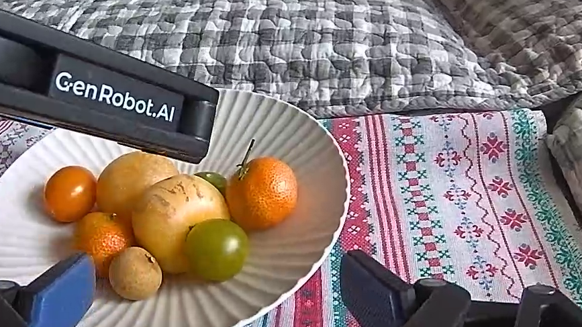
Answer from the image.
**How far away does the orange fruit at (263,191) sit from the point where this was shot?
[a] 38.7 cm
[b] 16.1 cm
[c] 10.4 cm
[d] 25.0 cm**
d

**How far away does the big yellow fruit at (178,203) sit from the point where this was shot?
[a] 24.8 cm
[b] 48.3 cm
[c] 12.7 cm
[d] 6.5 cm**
a

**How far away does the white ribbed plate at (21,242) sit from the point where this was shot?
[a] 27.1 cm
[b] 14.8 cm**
a

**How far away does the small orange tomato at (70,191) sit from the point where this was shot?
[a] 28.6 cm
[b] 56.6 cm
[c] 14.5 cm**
a

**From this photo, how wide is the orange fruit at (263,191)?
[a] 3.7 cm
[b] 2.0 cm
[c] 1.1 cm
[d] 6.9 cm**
a

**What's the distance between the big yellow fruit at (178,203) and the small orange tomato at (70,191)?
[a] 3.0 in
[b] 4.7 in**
a

